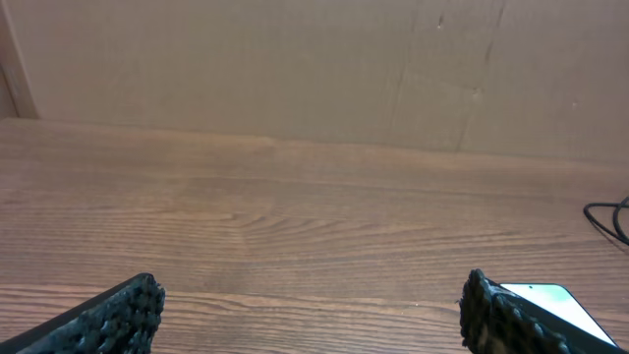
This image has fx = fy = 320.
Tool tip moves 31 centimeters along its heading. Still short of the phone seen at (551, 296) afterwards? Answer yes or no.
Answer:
no
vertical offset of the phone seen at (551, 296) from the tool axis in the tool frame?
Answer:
down by 17.1 centimeters
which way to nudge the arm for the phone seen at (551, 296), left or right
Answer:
right
